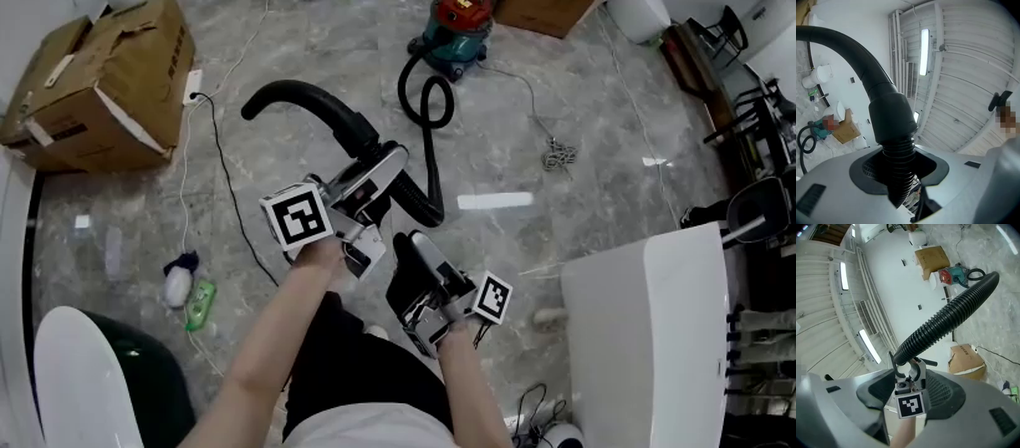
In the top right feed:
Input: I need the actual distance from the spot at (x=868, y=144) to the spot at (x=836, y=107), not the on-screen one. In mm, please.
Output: about 2956 mm
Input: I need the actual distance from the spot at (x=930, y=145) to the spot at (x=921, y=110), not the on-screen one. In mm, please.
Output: about 1922 mm
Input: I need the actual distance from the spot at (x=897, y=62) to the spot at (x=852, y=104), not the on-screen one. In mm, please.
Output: about 2064 mm
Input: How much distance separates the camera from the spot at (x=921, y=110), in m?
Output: about 2.576 m
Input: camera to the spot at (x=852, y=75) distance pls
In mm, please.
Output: about 1367 mm
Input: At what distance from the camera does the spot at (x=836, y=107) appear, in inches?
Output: about 38.7 in
